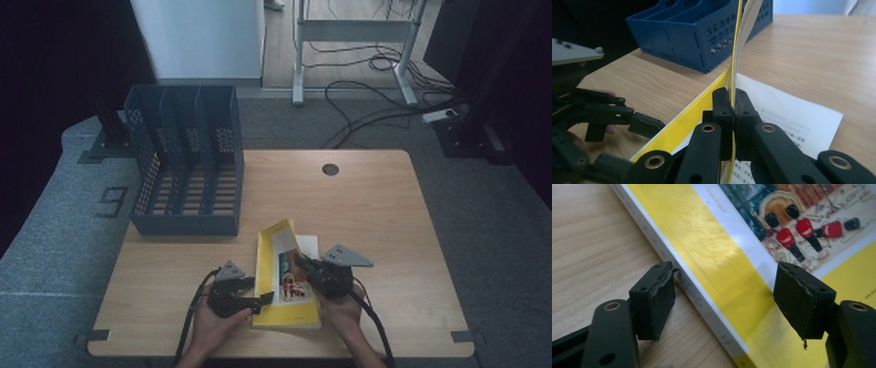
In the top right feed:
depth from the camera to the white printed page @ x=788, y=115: 8 inches
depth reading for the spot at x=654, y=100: 11 inches
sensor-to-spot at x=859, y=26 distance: 13 inches
